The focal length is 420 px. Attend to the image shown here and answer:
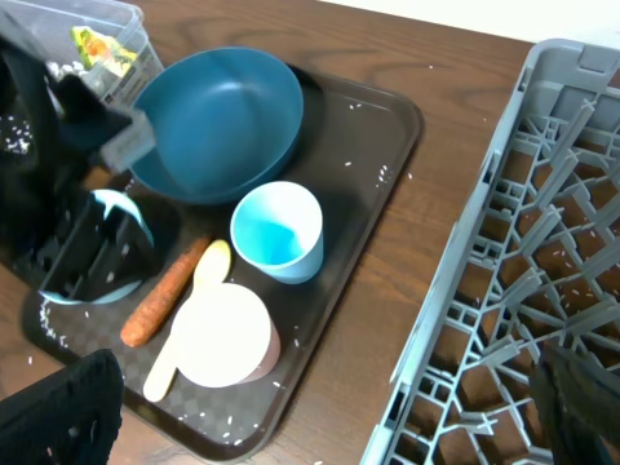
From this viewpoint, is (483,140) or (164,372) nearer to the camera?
(164,372)

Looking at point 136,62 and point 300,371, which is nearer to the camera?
point 300,371

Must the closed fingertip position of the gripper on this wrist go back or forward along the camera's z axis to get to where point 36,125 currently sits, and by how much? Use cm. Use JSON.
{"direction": "forward", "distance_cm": 15.3}

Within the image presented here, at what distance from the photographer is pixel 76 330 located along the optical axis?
0.428m

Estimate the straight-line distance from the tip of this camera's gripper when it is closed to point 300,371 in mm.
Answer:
290

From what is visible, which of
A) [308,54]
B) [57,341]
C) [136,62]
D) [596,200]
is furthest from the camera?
[308,54]

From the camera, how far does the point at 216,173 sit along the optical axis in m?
0.474

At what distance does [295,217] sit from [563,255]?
0.801 ft

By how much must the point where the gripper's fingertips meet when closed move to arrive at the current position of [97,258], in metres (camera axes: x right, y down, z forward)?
(-0.146, -0.016, 0.192)

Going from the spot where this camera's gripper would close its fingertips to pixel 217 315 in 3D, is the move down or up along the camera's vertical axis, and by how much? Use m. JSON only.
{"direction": "down", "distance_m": 0.029}

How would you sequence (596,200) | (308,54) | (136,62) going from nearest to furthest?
(596,200) < (136,62) < (308,54)

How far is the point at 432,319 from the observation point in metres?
0.279

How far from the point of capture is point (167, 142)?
1.624 feet

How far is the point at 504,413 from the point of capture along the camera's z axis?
1.077ft

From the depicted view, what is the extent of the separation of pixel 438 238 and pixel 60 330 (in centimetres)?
39.2

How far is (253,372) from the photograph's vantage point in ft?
1.015

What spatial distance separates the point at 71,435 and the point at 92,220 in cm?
22.2

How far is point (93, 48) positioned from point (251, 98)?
0.751ft

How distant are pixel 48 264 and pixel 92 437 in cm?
22.2

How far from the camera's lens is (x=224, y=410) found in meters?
0.371

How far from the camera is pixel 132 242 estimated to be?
30.2cm

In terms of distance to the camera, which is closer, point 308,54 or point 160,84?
point 160,84

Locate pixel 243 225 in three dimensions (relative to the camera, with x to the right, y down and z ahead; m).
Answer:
(-0.056, -0.006, 0.355)

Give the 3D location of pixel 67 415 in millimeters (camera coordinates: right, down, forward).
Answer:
(-45, 34, 78)

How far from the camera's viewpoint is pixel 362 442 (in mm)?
346

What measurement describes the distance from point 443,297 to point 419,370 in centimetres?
5.3

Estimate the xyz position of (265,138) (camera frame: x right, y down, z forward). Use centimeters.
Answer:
(-5.1, -10.7, 48.1)
